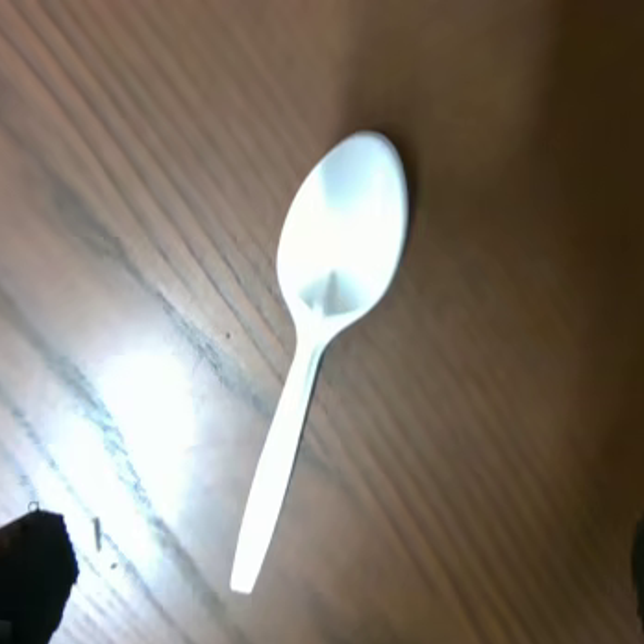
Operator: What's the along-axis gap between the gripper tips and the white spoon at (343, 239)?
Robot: Close to 12.0 centimetres.
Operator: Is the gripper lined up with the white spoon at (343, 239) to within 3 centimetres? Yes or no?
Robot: yes
